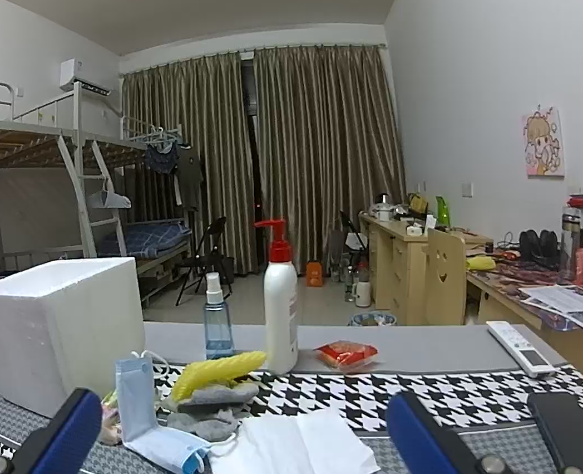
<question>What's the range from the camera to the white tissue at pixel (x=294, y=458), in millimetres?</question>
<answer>About 255 mm</answer>
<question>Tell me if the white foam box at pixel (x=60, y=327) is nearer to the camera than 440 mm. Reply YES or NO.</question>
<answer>YES</answer>
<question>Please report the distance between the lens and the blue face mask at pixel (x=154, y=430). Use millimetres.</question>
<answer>About 289 mm</answer>
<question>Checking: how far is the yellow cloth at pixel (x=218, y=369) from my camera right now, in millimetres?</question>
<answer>About 345 mm</answer>
